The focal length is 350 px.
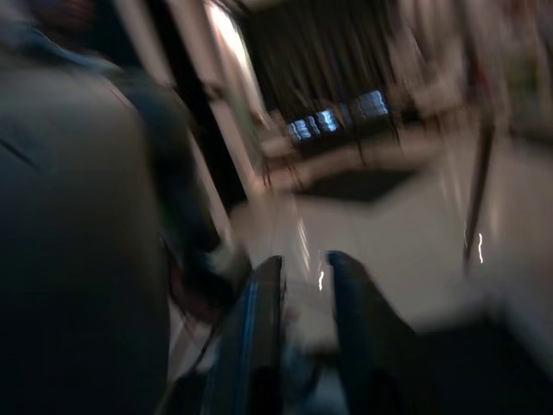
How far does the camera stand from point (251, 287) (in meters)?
0.087

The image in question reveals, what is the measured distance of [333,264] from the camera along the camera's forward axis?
0.100 m

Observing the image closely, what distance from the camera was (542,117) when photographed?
916 millimetres

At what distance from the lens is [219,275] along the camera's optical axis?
384mm

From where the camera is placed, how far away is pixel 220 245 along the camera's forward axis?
0.409 m

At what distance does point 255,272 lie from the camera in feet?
0.307

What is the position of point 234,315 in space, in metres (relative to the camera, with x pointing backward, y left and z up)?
(-0.079, 0.010, -0.026)

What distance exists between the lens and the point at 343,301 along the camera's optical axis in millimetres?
84

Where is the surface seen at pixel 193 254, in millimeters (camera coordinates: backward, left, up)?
(-395, 95, -62)

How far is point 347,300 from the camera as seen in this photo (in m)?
0.083

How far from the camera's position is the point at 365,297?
81 millimetres
